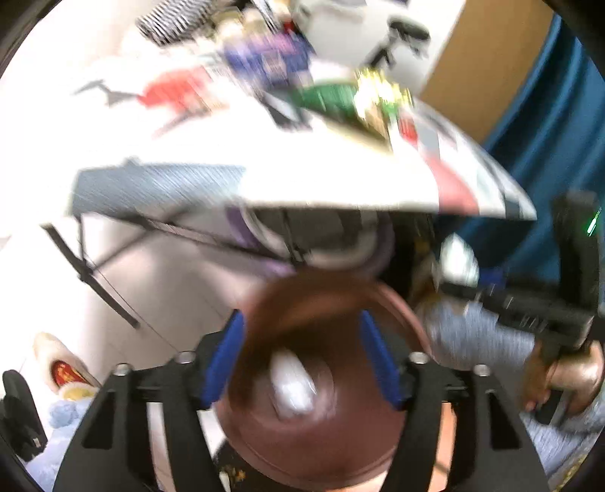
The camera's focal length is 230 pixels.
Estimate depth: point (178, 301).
54 cm.
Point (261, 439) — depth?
26 cm.
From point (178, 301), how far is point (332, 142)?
55 cm.
